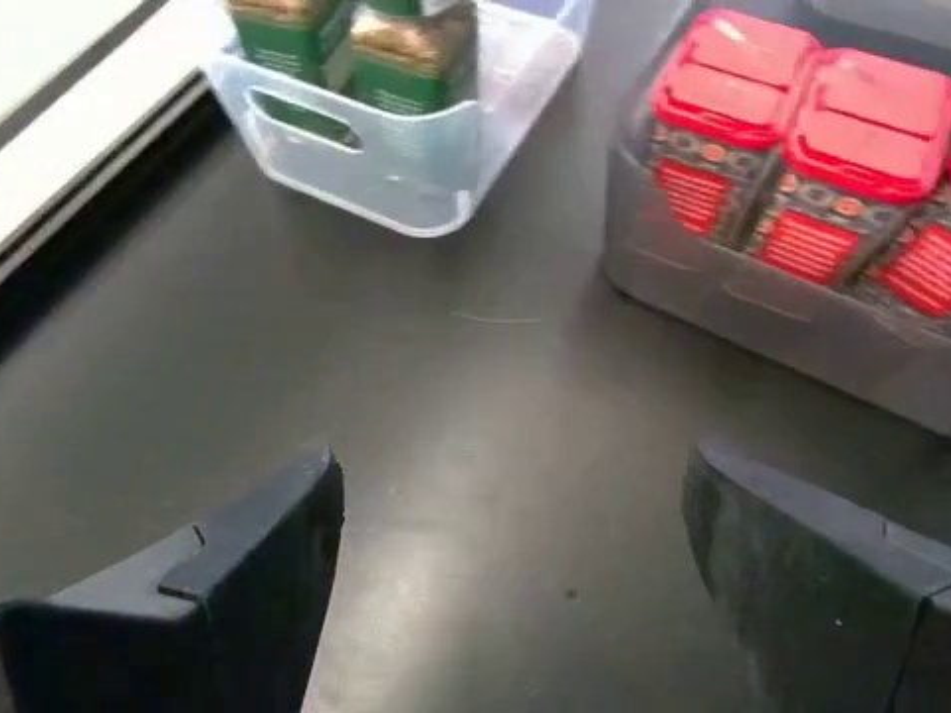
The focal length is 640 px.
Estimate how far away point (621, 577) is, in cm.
23.6
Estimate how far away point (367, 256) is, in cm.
31.2
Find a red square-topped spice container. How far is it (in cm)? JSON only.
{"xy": [734, 72], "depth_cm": 23.3}
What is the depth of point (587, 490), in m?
0.252
